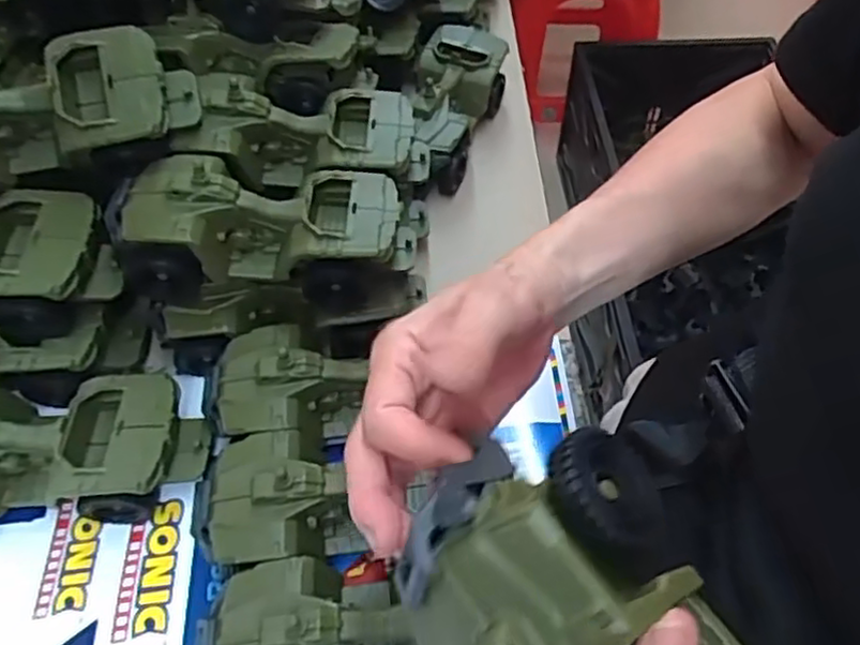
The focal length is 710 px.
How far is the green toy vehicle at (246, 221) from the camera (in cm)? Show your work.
Edges: (114, 215), (418, 241)
True size: about 21.1 cm
Size in pixels = sqrt((418 - 114)^2 + (241 - 215)^2) = 305 px
Depth = focal length * true size / size in pixels = 710 * 21.1 / 305 = 49.1 cm
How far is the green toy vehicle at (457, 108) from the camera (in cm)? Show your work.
Edges: (468, 24), (447, 196)
True size: about 16.7 cm
Size in pixels = sqrt((468 - 447)^2 + (196 - 24)^2) = 173 px
Depth = focal length * true size / size in pixels = 710 * 16.7 / 173 = 68.5 cm
